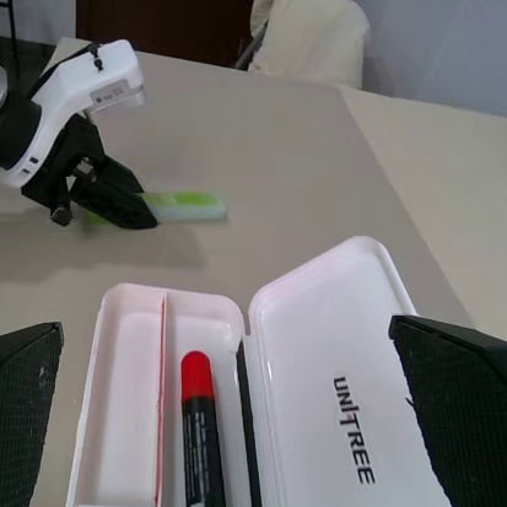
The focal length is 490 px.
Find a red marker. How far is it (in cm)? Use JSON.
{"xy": [205, 502], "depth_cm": 21.3}
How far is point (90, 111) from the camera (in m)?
0.32
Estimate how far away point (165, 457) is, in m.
0.24
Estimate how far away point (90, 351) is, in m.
0.29
